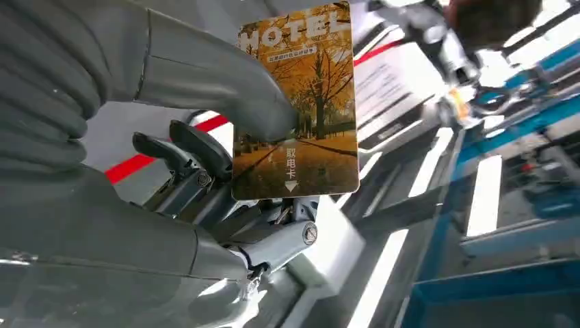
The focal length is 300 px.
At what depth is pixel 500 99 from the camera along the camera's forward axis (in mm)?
1841

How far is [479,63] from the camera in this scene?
5.503 ft

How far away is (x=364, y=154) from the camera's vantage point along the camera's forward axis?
8.365 m

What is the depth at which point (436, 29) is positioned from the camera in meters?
1.552

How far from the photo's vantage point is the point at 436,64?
1711mm

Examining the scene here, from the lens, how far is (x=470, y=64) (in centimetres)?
163.0

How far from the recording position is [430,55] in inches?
66.36

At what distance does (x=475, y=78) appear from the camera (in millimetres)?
1651

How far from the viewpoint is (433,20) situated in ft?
5.032

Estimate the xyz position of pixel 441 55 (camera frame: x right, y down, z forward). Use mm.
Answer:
(838, -617, 1627)
